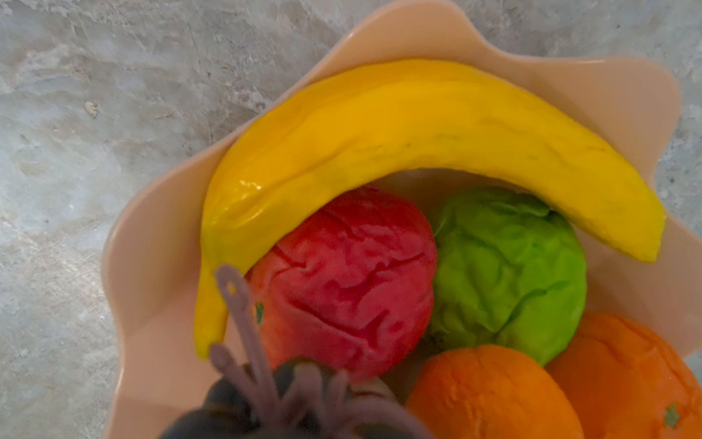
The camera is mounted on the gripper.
Operator: Between the surface at (145, 262) and the fruit-filled plate at (647, 104), which is at greater depth?
Robot: That would be the fruit-filled plate at (647, 104).
Operator: Between the surface at (114, 405) and the surface at (554, 84), which is at greater depth?
Robot: That would be the surface at (554, 84).
Operator: Between the surface at (49, 102) and the surface at (70, 413), which is at greater depth?
Robot: That would be the surface at (70, 413).
